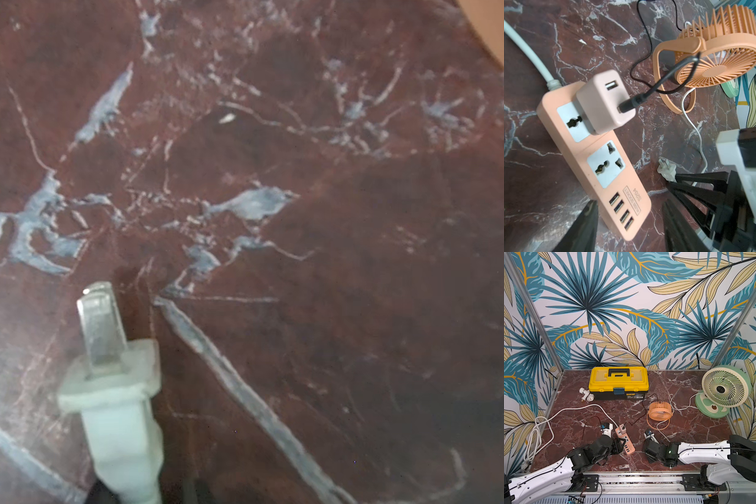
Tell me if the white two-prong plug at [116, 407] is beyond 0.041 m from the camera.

Yes.

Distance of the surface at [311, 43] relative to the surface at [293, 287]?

0.056 m.

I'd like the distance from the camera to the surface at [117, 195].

0.100 m.

